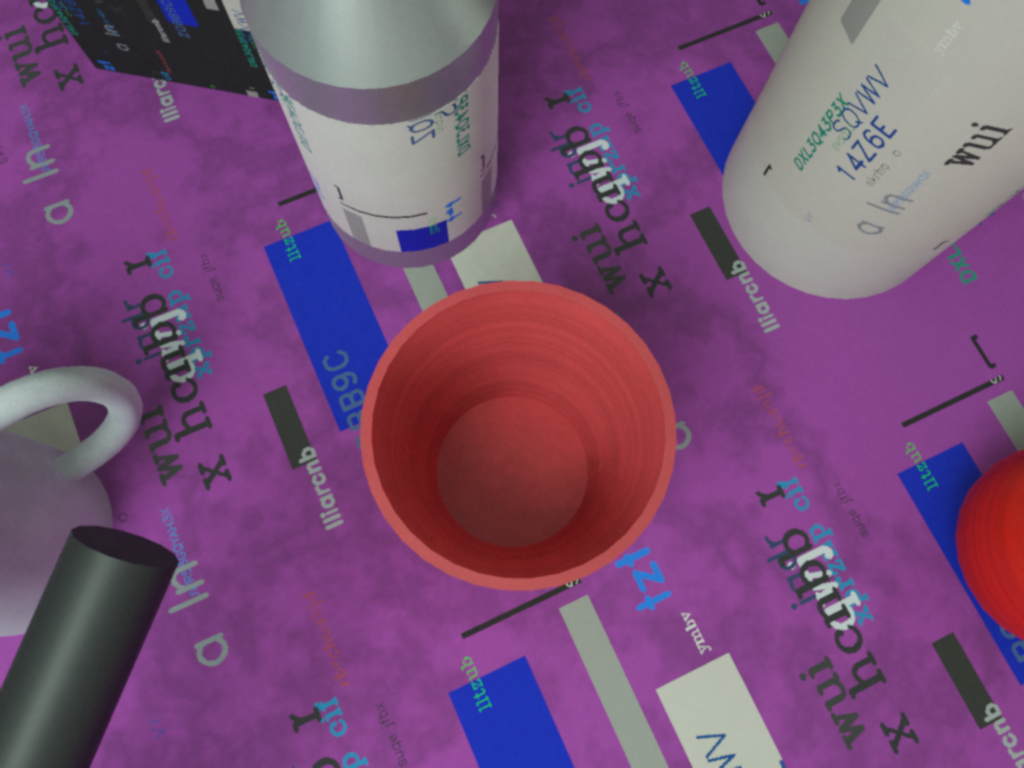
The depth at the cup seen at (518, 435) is 28.9 centimeters.
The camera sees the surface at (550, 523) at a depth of 28.2 centimeters.
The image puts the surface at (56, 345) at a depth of 29.8 centimeters.
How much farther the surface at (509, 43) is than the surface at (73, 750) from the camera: 17.8 centimeters.
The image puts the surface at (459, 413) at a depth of 28.8 centimeters.
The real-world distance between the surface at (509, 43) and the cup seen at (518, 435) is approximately 16.8 centimeters.
